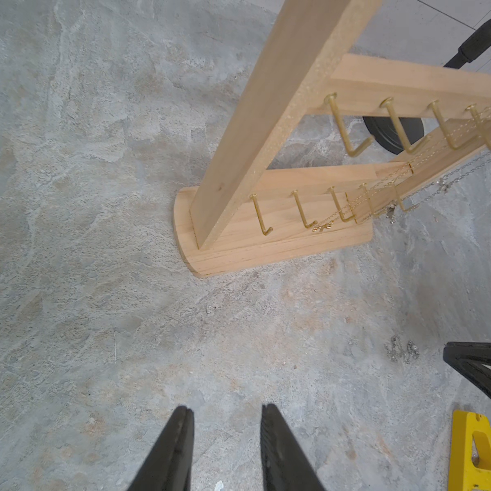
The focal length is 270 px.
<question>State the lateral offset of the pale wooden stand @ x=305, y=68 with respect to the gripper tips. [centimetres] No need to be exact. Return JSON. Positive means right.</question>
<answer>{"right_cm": 3}</answer>
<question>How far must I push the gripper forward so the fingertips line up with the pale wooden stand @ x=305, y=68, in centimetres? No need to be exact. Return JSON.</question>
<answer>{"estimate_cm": 6}</answer>
